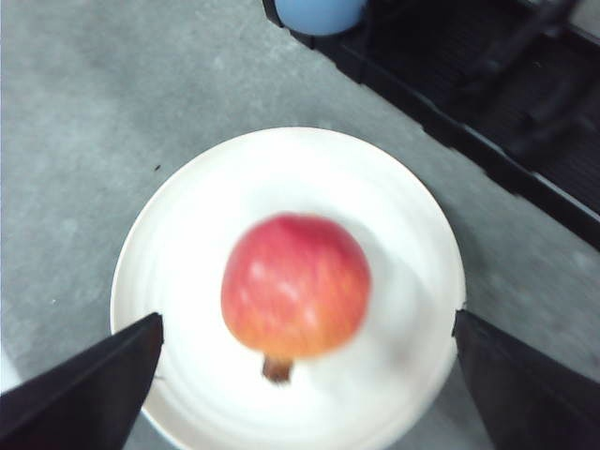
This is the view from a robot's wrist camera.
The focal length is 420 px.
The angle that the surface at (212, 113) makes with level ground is 0 deg.
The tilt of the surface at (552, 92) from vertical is 77 deg.
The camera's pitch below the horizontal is 70 deg.
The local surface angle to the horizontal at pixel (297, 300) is 15 deg.
